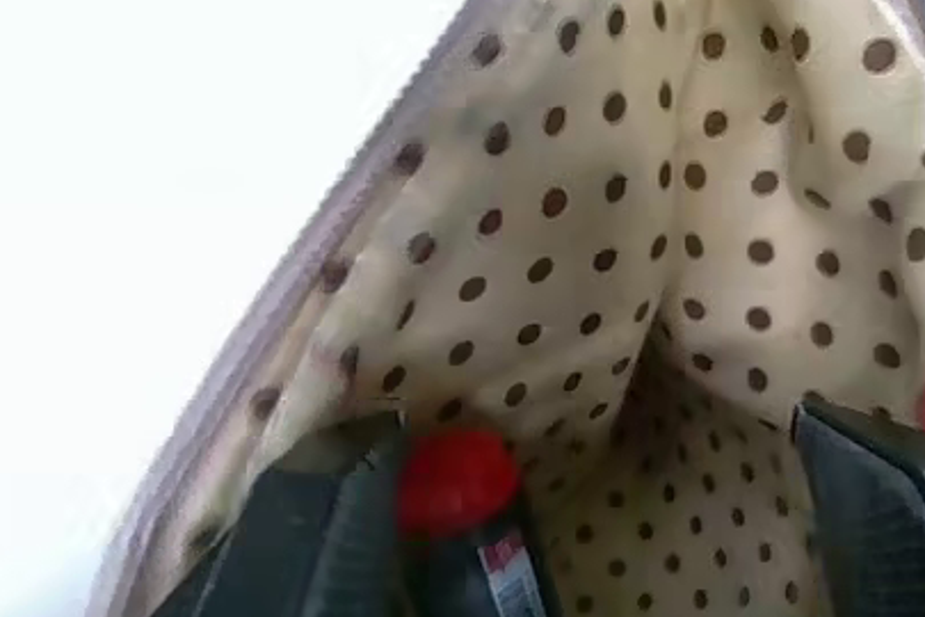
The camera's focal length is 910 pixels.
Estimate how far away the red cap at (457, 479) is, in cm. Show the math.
Actual size: about 1.4 cm
Endpoints: (457, 430), (457, 533)
Apparent size = 533 - 430 = 103 px
Depth = focal length * actual size / apparent size = 910 * 1.4 / 103 = 12.4 cm
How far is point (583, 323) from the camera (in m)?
0.127
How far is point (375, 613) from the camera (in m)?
0.086
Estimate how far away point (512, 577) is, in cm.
12.4
